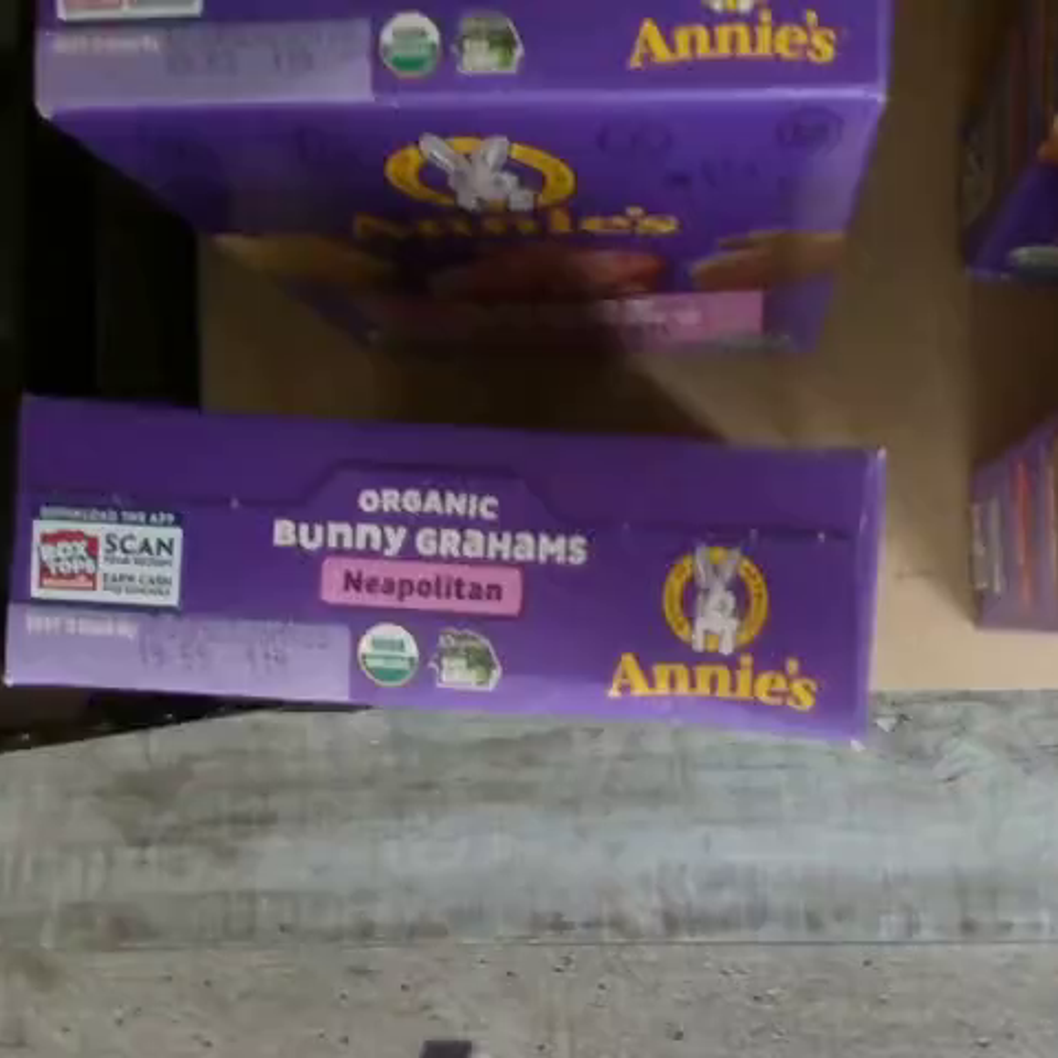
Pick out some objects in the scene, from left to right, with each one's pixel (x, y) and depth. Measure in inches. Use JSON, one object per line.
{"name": "purple cracker box", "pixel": [159, 549], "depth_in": 8.3}
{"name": "purple cracker box", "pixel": [677, 170], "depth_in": 9.3}

